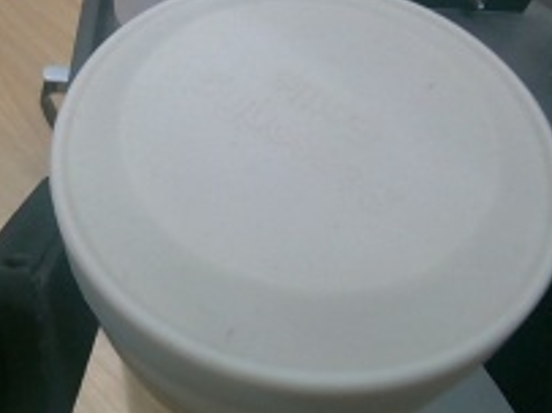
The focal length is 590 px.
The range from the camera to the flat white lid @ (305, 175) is 2 in.
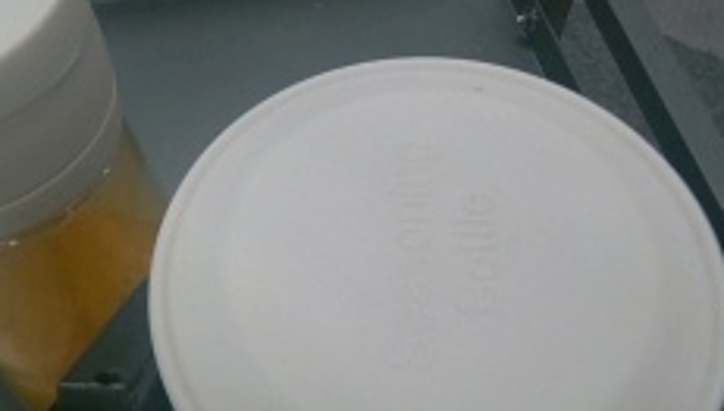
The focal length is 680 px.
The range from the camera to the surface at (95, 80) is 5 in.
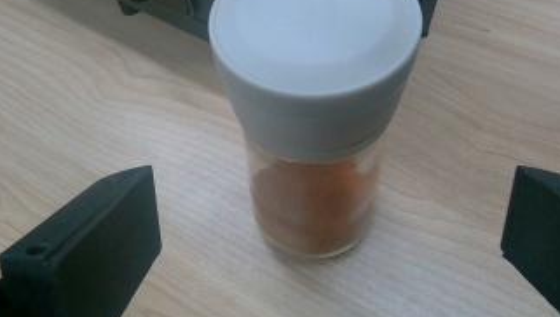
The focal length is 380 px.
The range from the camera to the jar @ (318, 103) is 3 in.
